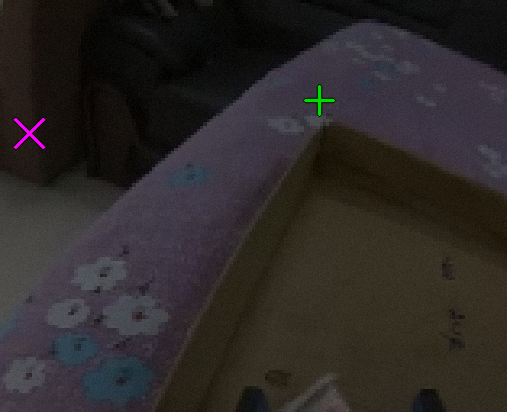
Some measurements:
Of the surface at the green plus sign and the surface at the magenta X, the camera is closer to the surface at the green plus sign.
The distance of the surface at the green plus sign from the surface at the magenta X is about 1.121 meters.
